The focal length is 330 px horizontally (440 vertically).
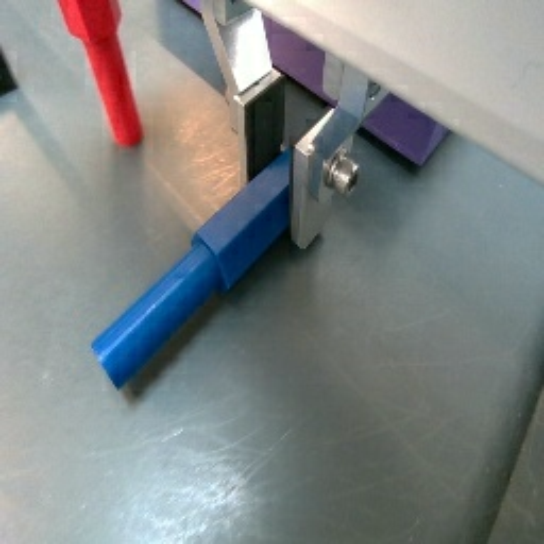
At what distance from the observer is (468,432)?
0.11 meters

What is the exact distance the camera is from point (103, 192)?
159 mm

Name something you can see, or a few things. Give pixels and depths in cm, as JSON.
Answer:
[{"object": "red peg", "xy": [100, 69], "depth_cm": 14.7}]

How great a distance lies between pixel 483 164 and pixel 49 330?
21.5cm

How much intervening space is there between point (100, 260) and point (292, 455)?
0.325 feet

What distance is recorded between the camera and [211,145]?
0.18 m

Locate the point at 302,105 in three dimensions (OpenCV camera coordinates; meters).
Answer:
(0.022, -0.074, 0.195)

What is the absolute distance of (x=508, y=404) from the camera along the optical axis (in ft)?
0.39

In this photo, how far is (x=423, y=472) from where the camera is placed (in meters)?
0.11

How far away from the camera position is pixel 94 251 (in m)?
0.14

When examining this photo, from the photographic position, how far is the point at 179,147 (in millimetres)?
176

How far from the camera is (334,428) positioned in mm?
114

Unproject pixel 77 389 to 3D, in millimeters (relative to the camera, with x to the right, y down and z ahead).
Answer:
(-67, 32, 117)

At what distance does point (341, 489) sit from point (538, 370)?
86 millimetres

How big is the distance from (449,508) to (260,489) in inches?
2.36

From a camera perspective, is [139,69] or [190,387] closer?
[190,387]

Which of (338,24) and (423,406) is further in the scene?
(423,406)

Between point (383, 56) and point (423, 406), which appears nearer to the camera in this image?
point (383, 56)
